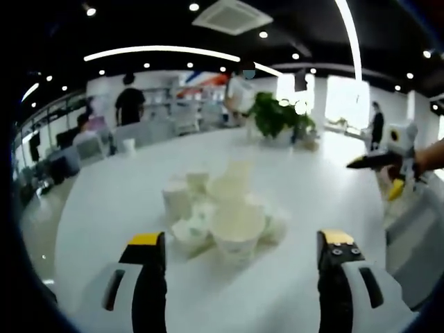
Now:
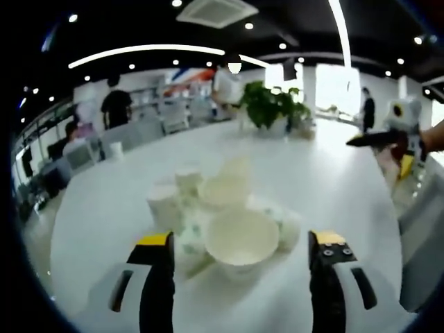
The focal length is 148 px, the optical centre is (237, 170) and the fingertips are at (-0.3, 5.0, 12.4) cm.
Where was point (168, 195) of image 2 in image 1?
[179, 189]
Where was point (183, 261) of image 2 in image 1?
[189, 243]
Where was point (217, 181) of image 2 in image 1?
[222, 180]
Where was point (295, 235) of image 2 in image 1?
[282, 230]
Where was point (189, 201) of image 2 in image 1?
[197, 196]
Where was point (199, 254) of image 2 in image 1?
[203, 237]
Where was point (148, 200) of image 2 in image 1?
[162, 191]
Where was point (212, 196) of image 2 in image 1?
[217, 191]
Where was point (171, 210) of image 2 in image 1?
[181, 201]
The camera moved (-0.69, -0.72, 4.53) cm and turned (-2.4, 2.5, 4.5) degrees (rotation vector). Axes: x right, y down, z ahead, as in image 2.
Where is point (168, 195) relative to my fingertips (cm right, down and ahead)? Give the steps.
Same point in image 1: (179, 189)
Lens distortion: small
Without the rotation = (179, 189) rotated by (2.4, -2.5, -4.5) degrees = (173, 188)
Disparity in y = 188 - 195 = -7 px, too small to triangulate
Depth by eye ~ 19.6 cm
Right of the camera ~ -10.0 cm
Down from the camera ~ 3.7 cm
From the fingertips = (right, down, depth) - fingertips = (-10.0, 3.7, 19.6) - (-0.3, 5.0, 12.4) = (-9.7, -1.3, 7.2) cm
Between the fingers? no
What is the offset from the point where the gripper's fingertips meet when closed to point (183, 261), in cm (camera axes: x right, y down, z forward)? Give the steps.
Same point in image 1: (189, 243)
Lens distortion: too large to triangulate
Depth by eye ~ 15.5 cm
Right of the camera ~ -6.9 cm
Down from the camera ~ 11.8 cm
From the fingertips = (right, down, depth) - fingertips = (-6.9, 11.8, 15.5) - (-0.3, 5.0, 12.4) = (-6.6, 6.8, 3.1) cm
Between the fingers? no
